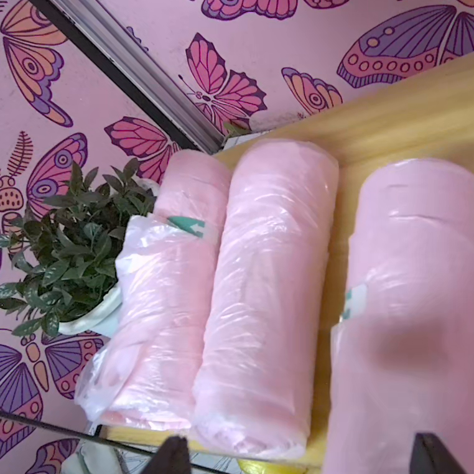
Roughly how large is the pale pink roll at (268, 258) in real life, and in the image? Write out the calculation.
Physical size ≈ 13.3 cm
Edge pixels: (245, 455), (282, 140)
Size in pixels = √((282 - 245)² + (455 - 140)²) = 317 px
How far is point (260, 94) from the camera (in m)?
0.629
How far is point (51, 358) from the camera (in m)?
0.564
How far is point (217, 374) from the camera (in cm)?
15.1
